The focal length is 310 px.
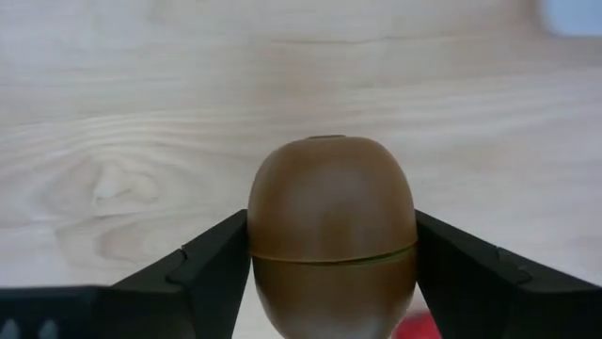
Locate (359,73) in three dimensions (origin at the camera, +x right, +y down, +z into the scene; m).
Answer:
(0.024, -0.043, 0.132)

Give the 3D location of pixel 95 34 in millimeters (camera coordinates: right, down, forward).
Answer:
(-83, -55, 120)

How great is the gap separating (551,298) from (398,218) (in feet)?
0.13

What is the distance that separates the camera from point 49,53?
0.397 ft

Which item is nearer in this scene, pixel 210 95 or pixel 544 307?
pixel 544 307

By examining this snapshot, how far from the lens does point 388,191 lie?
0.09 metres

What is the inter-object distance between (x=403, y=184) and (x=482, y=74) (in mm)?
81

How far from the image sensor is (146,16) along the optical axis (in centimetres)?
11.9

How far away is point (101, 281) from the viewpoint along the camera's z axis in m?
0.16

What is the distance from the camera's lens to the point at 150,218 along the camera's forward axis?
14.7cm

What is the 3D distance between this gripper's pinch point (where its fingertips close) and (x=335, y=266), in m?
0.03

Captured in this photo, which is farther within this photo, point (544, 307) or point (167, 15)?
point (167, 15)

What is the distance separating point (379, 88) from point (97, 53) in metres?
0.12

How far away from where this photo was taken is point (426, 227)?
89 mm

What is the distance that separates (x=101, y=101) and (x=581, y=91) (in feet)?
0.71

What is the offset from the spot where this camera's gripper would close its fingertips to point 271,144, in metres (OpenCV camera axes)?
(-0.025, -0.032, 0.030)

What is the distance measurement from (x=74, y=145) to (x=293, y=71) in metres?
0.10

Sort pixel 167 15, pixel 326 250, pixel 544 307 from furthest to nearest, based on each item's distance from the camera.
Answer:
pixel 167 15, pixel 326 250, pixel 544 307

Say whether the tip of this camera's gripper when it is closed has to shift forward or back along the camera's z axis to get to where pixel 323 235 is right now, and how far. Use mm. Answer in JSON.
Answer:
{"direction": "back", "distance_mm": 29}

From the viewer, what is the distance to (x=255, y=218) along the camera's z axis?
0.09 metres

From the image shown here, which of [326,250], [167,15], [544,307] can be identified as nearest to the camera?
[544,307]

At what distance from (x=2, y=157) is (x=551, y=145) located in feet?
0.84

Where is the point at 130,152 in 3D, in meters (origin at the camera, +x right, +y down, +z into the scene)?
(-0.078, -0.009, 0.136)

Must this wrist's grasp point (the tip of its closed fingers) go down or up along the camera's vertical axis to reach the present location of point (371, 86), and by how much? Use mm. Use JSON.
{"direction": "up", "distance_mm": 57}

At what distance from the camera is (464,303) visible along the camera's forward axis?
7.2 cm

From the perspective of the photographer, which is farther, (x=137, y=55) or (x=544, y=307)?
(x=137, y=55)

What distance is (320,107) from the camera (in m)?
0.14
